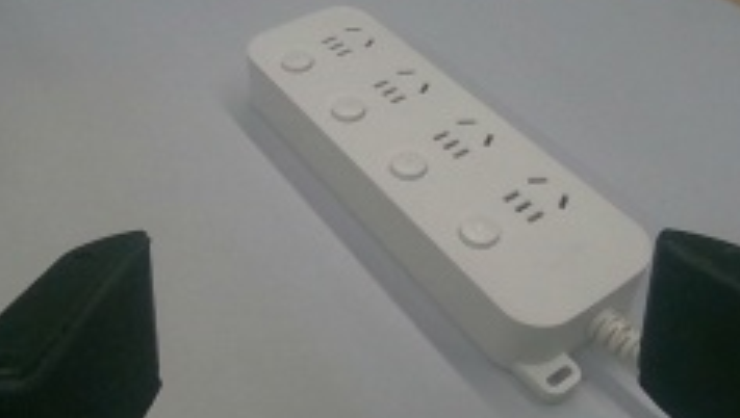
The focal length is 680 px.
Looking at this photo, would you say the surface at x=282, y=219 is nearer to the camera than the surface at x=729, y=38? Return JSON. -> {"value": true}
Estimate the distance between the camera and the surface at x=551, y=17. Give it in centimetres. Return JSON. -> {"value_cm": 40.5}
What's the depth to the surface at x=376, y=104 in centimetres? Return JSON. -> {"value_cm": 29.9}
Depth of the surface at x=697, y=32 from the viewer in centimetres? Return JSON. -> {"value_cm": 39.6}
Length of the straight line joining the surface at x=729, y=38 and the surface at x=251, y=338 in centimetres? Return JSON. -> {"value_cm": 31.5}
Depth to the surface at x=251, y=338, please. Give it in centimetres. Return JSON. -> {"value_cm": 25.4}
